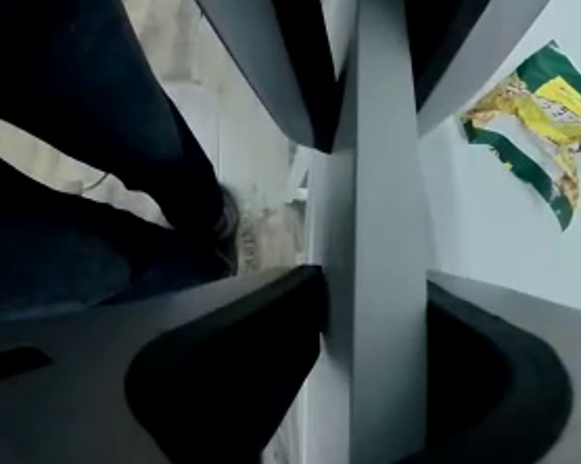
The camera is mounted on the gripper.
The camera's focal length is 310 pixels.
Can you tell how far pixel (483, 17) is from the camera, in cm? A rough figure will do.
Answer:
Roughly 6 cm.
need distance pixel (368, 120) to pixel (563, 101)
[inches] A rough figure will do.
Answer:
8 in or so.
